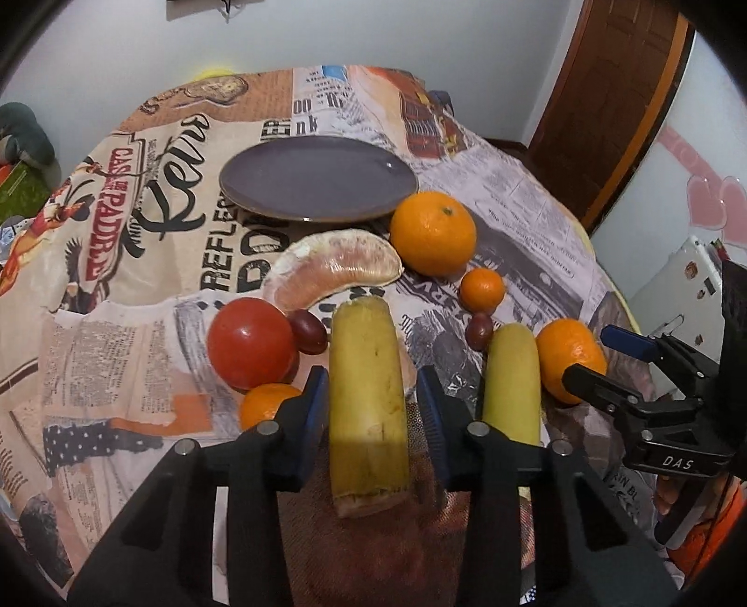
If the arm drove the camera straight at either of the tomato seen at (x=252, y=350) or the peeled pomelo segment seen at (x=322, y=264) at the same speed, which would leave less time to stop before impact?
Answer: The tomato.
To touch the tomato seen at (x=252, y=350), would the camera have to travel farther than the peeled pomelo segment is from it?
Answer: No.
